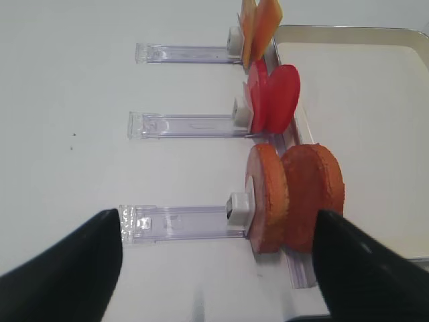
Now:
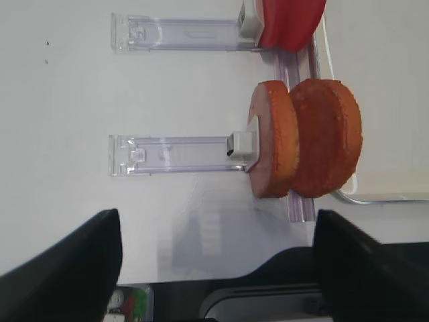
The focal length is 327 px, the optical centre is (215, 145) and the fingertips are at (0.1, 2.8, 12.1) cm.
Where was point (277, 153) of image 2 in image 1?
[268, 195]
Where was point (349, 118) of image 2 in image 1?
[329, 167]
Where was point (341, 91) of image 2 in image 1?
[320, 148]
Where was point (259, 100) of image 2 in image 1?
[251, 162]
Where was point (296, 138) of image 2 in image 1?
[284, 182]
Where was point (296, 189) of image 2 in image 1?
[293, 244]
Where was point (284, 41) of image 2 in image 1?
[271, 124]
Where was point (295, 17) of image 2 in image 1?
[276, 101]
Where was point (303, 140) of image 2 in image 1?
[293, 196]
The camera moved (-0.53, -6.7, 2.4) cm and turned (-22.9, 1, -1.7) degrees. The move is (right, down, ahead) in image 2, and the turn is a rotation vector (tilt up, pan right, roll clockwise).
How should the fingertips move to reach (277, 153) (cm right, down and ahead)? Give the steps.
Same point in image 1: (268, 195)
Lens distortion: small
Without the rotation = (268, 195) rotated by (22.9, -1, 1.7) degrees = (263, 64)
Disparity in y = 64 − 153 = -89 px
Pixels from centre = 64 − 145 = -81 px
Depth = (focal length × move down − pixels from centre × move ahead) ÷ disparity = (327 × (-6.7) − (-81) × 2.4) ÷ (-89) = (-2190.9 − (-194.4)) ÷ (-89) = -1996.5 ÷ (-89) = 22.4 cm
Right of the camera = (x − centre x) × depth ÷ focal length = (277 − 215) × 22.4 ÷ 327 = 4.2 cm
Down from the camera = (y − centre y) × depth ÷ focal length = (153 − 145) × 22.4 ÷ 327 = 0.5 cm
From the fingertips = (right, down, depth) − fingertips = (4.2, 0.5, 22.4) − (0.1, 2.8, 12.1) = (4.1, -2.3, 10.3) cm
If I closed now, would that point be between the fingertips? no
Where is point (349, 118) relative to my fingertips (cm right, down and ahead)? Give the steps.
Same point in image 1: (329, 167)
Lens distortion: small
Without the rotation = (329, 167) rotated by (22.9, -1, 1.7) degrees = (330, 36)
Disparity in y = 36 − 118 = -82 px
Pixels from centre = 36 − 145 = -109 px
Depth = (focal length × move down − pixels from centre × move ahead) ÷ disparity = (327 × (-6.7) − (-109) × 2.4) ÷ (-82) = (-2190.9 − (-261.6)) ÷ (-82) = -1929.3 ÷ (-82) = 23.5 cm
Right of the camera = (x − centre x) × depth ÷ focal length = (349 − 215) × 23.5 ÷ 327 = 9.6 cm
Down from the camera = (y − centre y) × depth ÷ focal length = (118 − 145) × 23.5 ÷ 327 = -1.9 cm
From the fingertips = (right, down, depth) − fingertips = (9.6, -1.9, 23.5) − (0.1, 2.8, 12.1) = (9.5, -4.7, 11.4) cm
If I closed now, would that point be between the fingertips? no
